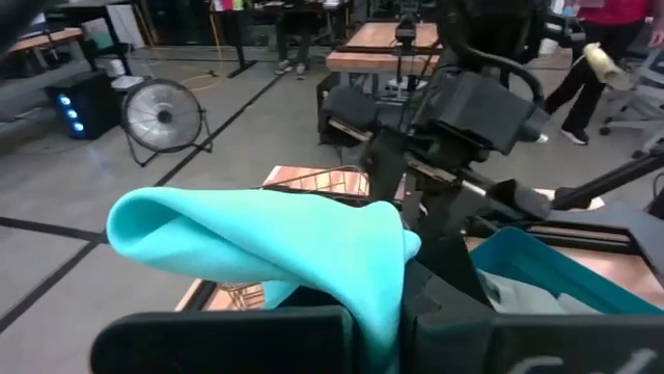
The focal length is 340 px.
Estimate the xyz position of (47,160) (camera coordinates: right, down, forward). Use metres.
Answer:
(-2.294, -0.237, 2.656)

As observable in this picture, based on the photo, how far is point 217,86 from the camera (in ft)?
12.82

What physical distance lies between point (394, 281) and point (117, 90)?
386.9 cm

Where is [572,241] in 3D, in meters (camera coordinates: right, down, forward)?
(0.426, 0.092, 0.595)

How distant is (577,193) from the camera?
0.56 metres

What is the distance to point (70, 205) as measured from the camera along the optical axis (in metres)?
2.18

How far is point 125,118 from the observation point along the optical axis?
94.64 inches

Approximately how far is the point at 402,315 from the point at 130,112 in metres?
2.84

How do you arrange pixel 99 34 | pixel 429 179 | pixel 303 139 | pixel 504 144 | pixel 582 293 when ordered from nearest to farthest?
pixel 504 144 → pixel 429 179 → pixel 582 293 → pixel 303 139 → pixel 99 34

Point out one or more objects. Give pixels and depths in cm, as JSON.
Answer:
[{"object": "turquoise cloth", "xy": [362, 271], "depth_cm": 7.6}]

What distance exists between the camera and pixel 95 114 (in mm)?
2921

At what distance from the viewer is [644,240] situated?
0.48 meters

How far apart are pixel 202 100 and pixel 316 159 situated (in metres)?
1.82

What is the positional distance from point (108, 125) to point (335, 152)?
2.17m

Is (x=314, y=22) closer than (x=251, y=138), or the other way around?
(x=251, y=138)

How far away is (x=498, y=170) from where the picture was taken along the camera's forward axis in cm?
232.2

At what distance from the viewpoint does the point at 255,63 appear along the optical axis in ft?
14.84

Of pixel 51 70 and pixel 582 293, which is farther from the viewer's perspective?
pixel 51 70
